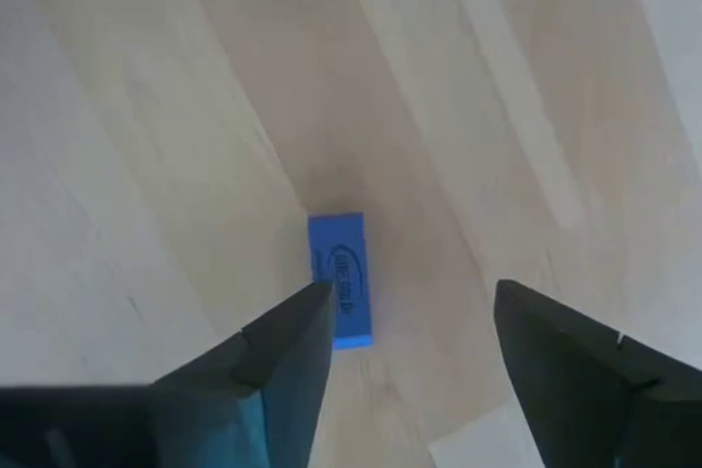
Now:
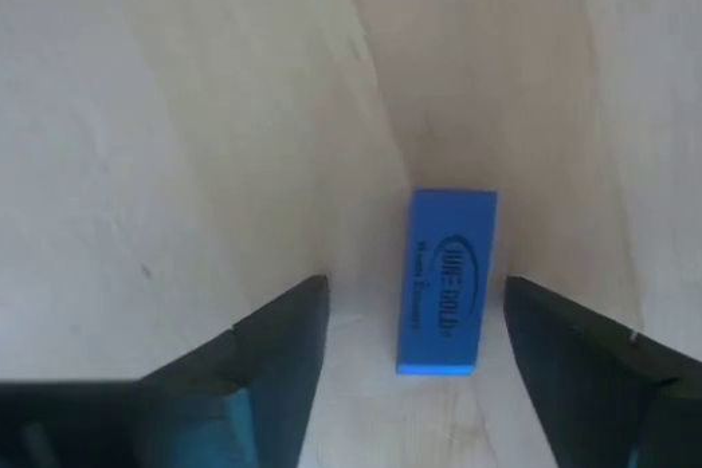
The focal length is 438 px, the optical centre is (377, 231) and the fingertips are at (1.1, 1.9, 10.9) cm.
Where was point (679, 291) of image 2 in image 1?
[507, 264]
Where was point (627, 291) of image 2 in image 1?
[471, 269]
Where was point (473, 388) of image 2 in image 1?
[379, 354]
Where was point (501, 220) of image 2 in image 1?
[368, 231]
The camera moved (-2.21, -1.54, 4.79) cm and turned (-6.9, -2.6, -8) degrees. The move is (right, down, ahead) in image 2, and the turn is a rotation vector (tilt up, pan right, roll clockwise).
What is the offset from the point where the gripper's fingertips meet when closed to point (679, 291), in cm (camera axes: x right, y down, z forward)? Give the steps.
In image 1: (507, 264)
Lens distortion: small
Corrected for the turn = (507, 264) rotated by (6.9, 2.6, 8) degrees = (526, 231)
Disparity in x = 526 - 679 = -153 px
Pixels from centre = 526 - 377 = 149 px
Depth = (focal length × move right - pixels from centre × move ahead) / disparity = (438 × (-2.21) - 149 × 4.79) / (-153) = (-967.98 - 713.71) / (-153) = -1681.69 / (-153) = 11.0 cm
Right of the camera = (x - centre x) × depth / focal length = (679 - 377) × 11.0 / 438 = 7.6 cm
Down from the camera = (y - centre y) × depth / focal length = (291 - 231) × 11.0 / 438 = 1.5 cm
Offset = (right, down, depth) - fingertips = (7.6, 1.5, 11.0) - (1.1, 1.9, 10.9) = (6.5, -0.4, 0.1) cm
Would closing now pinch that exact spot? no
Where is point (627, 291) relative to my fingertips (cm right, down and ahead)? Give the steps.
In image 1: (471, 269)
Lens distortion: small
Corrected for the turn = (471, 269) rotated by (6.9, 2.6, 8) degrees = (489, 231)
Disparity in x = 489 - 627 = -138 px
Pixels from centre = 489 - 377 = 112 px
Depth = (focal length × move right - pixels from centre × move ahead) / disparity = (438 × (-2.21) - 112 × 4.79) / (-138) = (-967.98 - 536.48) / (-138) = -1504.46 / (-138) = 10.9 cm
Right of the camera = (x - centre x) × depth / focal length = (627 - 377) × 10.9 / 438 = 6.2 cm
Down from the camera = (y - centre y) × depth / focal length = (291 - 231) × 10.9 / 438 = 1.5 cm
Offset = (right, down, depth) - fingertips = (6.2, 1.5, 10.9) - (1.1, 1.9, 10.9) = (5.1, -0.4, 0.0) cm
Would closing now pinch that exact spot? no
